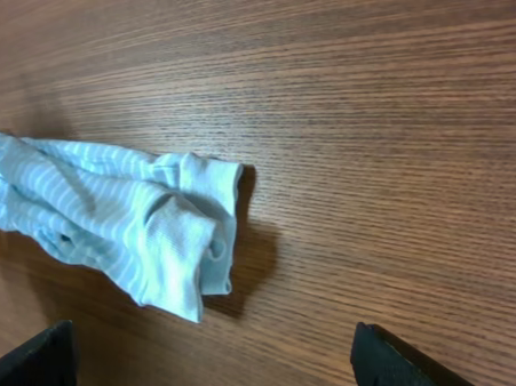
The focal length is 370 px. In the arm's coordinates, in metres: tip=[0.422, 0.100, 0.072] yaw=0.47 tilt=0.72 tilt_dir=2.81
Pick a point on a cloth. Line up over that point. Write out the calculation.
Cloth: pixel (125, 210)
Going straight down, the gripper lands at: (322, 292)
Error right in the image ≈ -0.102 m
Error up in the image ≈ 0.038 m
Image right, in the arm's axes = (cos(yaw), sin(yaw)) = (cos(0.47), sin(0.47)) = (0.892, 0.453)
Image up, in the arm's axes = (-sin(yaw), cos(yaw)) = (-0.453, 0.892)
Move = error right · image right + error up · image up = -0.102 · (0.892, 0.453) + 0.038 · (-0.453, 0.892) = (-0.108, -0.012) m
New position = tip + move = (0.422, 0.100) + (-0.108, -0.012) = (0.314, 0.088) m
Length of the move = √((-0.108)² + (-0.012)²) = 0.109 m
Lined up before the move (within 0.02 m)? 0.109 ≥ 0.02, so no
